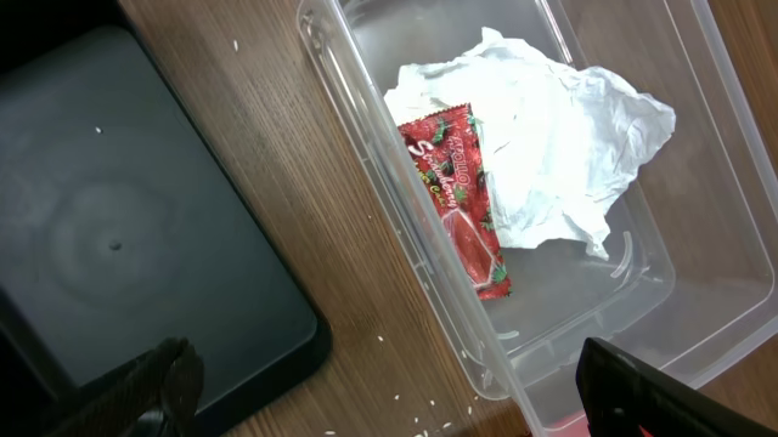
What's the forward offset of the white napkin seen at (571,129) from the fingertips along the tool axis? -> 8.5 in
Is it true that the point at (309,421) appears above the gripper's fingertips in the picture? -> No
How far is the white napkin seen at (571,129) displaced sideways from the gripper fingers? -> Right by 5.2 in
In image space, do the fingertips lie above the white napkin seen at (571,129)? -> No
